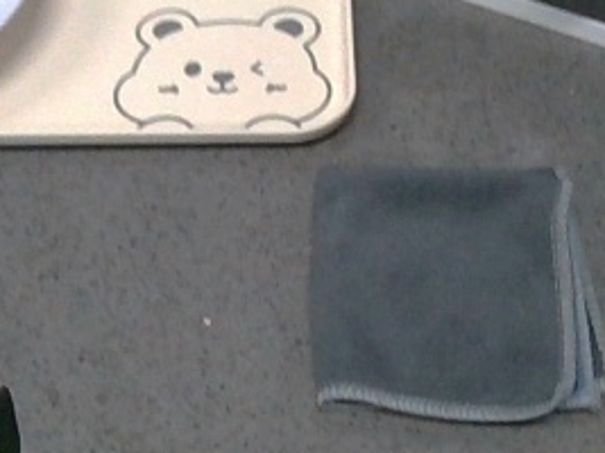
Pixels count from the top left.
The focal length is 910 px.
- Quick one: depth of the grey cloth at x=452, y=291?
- 0.410 m.
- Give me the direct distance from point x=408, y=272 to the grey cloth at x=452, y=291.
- 0.022 m.
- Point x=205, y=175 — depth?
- 0.466 m.
